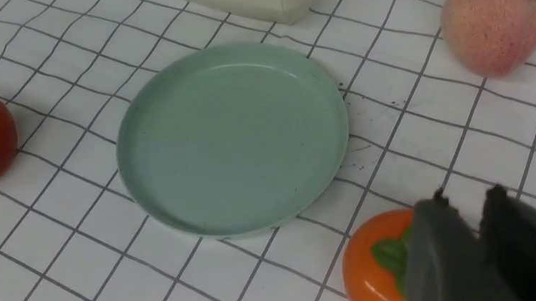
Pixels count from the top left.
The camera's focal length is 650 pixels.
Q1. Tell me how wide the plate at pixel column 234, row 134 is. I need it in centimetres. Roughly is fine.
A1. 19 cm

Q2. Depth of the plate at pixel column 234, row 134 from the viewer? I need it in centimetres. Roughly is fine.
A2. 53 cm

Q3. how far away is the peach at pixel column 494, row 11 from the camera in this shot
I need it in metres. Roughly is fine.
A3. 0.47 m

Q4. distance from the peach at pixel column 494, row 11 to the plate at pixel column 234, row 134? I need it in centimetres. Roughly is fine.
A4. 22 cm

